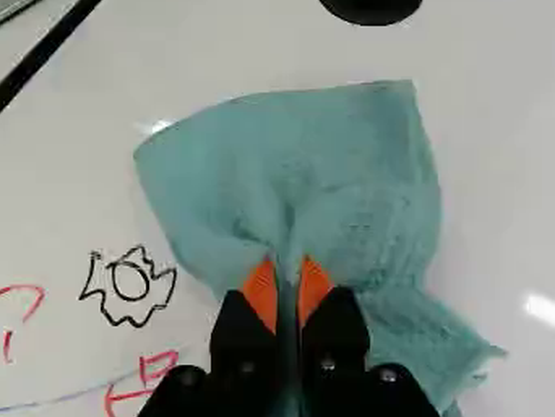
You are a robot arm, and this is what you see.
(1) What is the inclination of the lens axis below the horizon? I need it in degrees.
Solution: 68°.
